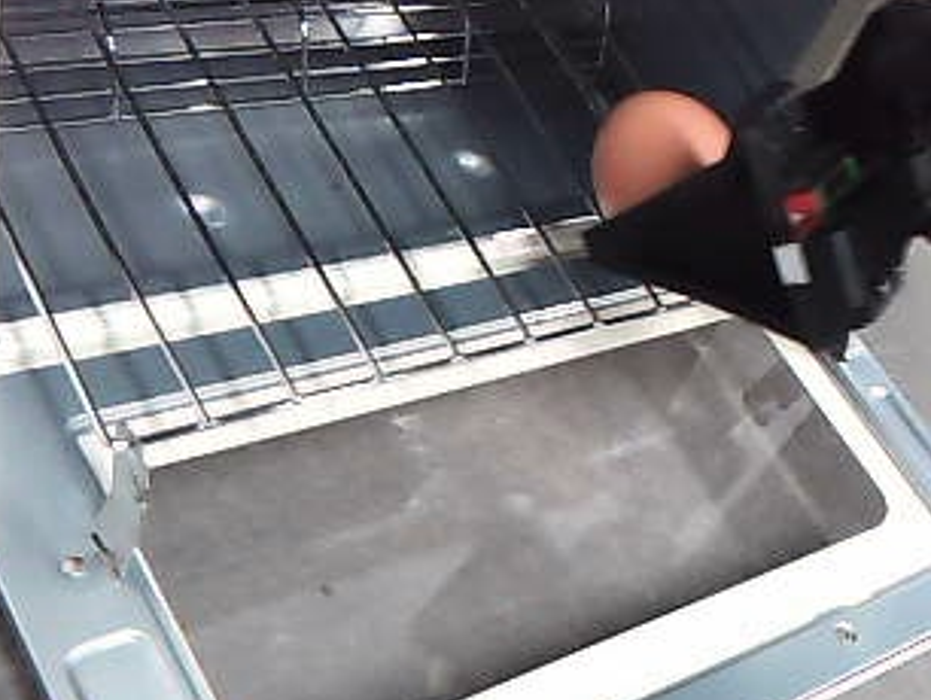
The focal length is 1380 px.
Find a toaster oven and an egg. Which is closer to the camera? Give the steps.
Toaster oven: at (171, 101), depth ≈ 44.6 cm
Egg: at (664, 135), depth ≈ 40.1 cm
Compare the depths: 40.1 < 44.6
Closer: egg
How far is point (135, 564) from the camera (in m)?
0.331
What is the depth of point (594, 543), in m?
0.441
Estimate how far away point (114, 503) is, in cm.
32.6
